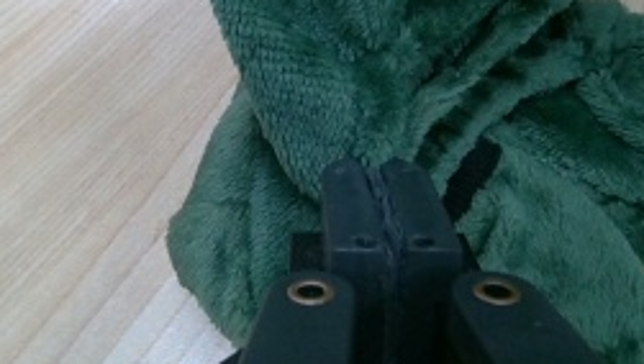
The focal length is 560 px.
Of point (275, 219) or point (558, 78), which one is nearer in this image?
point (275, 219)

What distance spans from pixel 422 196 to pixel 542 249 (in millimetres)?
68

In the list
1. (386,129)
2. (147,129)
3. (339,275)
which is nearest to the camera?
(339,275)

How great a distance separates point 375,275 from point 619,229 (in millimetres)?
106

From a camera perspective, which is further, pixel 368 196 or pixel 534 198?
pixel 534 198

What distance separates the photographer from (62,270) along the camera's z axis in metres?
0.17

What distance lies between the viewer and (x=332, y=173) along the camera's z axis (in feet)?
0.30

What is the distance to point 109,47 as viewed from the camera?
198 millimetres

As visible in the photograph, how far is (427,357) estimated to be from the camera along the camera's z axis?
0.261 feet

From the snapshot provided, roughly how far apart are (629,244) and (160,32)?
0.17m

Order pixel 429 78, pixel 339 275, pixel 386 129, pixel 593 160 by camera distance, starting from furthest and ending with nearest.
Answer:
pixel 593 160 → pixel 429 78 → pixel 386 129 → pixel 339 275

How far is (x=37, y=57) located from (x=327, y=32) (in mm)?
145

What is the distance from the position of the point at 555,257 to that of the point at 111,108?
0.477ft

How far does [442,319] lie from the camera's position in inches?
3.00

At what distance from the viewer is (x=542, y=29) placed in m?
0.17

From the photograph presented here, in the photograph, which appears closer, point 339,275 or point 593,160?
point 339,275

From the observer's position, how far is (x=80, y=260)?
168mm

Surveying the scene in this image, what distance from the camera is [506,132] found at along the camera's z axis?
0.536 ft

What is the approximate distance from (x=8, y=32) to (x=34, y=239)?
0.271ft

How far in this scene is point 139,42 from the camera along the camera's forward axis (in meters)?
0.20

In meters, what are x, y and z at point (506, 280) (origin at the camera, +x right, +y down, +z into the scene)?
(0.024, 0.013, 0.073)

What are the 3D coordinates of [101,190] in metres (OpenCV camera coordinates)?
(-0.071, 0.003, 0.177)

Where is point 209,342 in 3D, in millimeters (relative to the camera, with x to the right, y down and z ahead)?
(-32, 46, 160)
